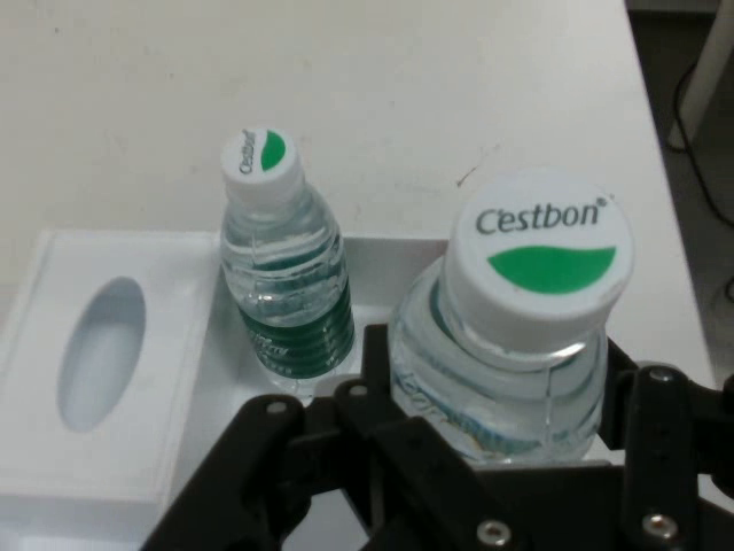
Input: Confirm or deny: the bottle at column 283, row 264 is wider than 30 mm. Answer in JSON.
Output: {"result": true}
